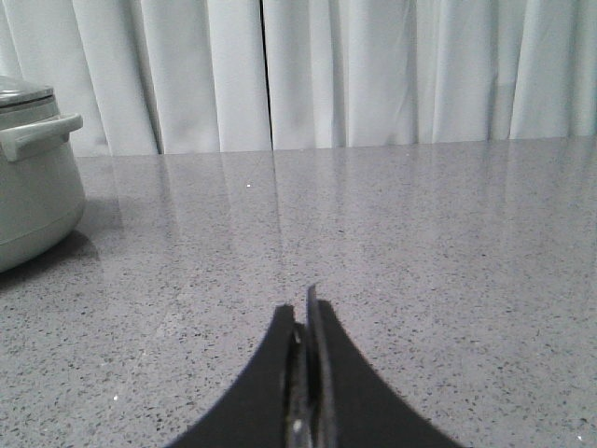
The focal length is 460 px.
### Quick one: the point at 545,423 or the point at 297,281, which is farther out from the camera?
The point at 297,281.

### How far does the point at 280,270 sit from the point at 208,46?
Approx. 48.8 cm.

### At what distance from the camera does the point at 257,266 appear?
Approx. 38.0 cm.

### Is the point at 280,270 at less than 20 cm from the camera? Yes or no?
No.

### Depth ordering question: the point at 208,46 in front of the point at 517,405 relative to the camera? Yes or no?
No.

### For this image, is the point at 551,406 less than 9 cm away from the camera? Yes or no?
No.

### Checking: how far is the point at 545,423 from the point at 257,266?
Approx. 22.8 cm.

